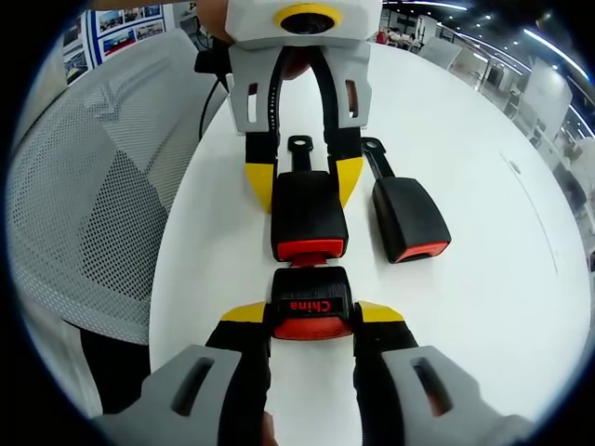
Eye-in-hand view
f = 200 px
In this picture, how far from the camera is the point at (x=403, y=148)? 0.219 m
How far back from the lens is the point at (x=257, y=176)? 0.131 m
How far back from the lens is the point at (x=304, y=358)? 0.112 m
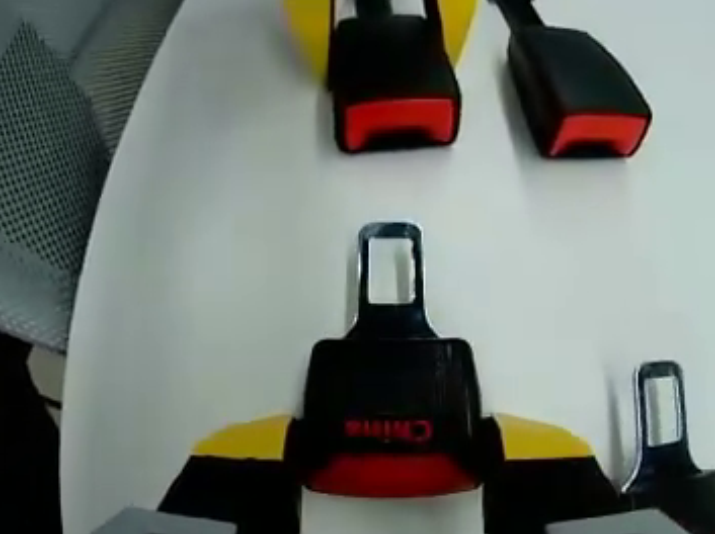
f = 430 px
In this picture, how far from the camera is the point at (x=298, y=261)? 0.160 m
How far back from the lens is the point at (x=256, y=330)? 0.149 m
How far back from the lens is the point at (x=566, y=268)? 0.154 m
